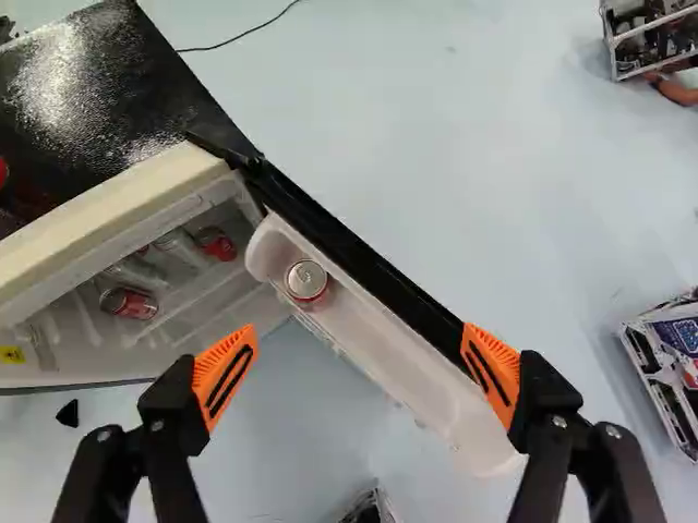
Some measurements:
farther from camera: the spot at pixel (333, 116) than the can near (307, 282)?
Yes
Let me know the depth of the spot at pixel (195, 157).
About 0.286 m
closer one? the spot at pixel (386, 441) / the spot at pixel (453, 349)
The spot at pixel (453, 349)
For the spot at pixel (476, 113) and the spot at pixel (573, 278), whose distance to the camera is larger?
The spot at pixel (476, 113)
Camera-to-spot at pixel (100, 88) range?
About 0.311 m
